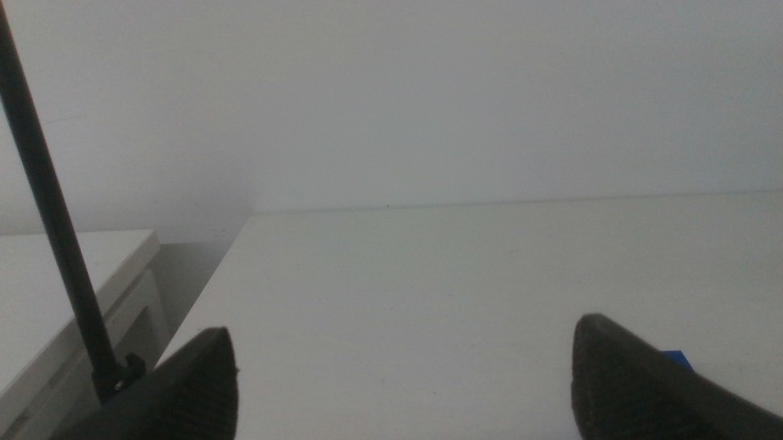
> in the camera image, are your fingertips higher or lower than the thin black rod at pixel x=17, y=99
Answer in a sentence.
In the camera image, the fingertips appear lower than the thin black rod at pixel x=17, y=99.
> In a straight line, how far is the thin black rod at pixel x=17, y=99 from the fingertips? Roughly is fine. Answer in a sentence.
Distance from the claw tips to the thin black rod at pixel x=17, y=99 is estimated at 391 mm.
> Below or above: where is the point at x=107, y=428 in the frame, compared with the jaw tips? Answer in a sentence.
The point at x=107, y=428 appears below the jaw tips in the frame.
